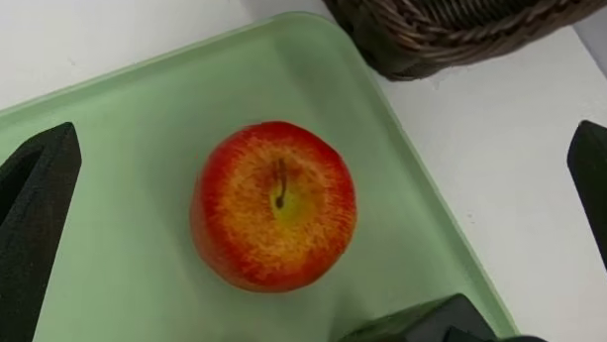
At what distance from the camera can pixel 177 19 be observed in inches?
14.75

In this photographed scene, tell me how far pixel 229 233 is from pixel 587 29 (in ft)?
1.006

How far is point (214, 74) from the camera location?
0.366m

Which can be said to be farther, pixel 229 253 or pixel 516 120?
pixel 516 120

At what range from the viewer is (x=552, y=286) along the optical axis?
37.9 cm

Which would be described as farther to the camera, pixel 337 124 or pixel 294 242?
pixel 337 124

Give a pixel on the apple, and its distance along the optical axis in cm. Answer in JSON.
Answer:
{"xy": [275, 206], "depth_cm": 28.6}

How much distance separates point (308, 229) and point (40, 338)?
13.9cm

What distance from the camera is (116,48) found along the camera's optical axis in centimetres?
35.9

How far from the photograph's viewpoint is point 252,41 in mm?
379

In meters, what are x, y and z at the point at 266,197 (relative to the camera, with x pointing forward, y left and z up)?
(0.281, 0.017, -0.012)

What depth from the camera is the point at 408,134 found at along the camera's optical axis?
1.274ft

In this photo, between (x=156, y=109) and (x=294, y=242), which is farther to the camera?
(x=156, y=109)

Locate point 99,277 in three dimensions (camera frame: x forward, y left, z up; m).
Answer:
(0.313, 0.101, -0.052)

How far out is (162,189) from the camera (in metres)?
0.336

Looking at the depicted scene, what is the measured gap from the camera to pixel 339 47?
38.8 centimetres

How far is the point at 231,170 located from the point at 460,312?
0.110 metres

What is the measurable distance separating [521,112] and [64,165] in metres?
0.357
